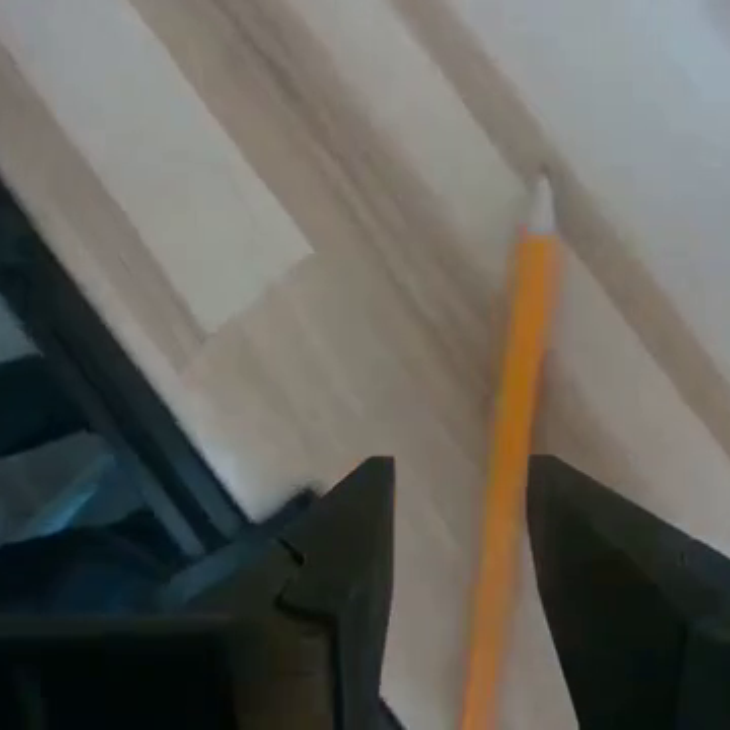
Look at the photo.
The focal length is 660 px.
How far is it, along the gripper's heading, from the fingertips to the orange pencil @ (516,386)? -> 0.032 m or so.
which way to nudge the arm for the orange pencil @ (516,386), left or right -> I'd say right.
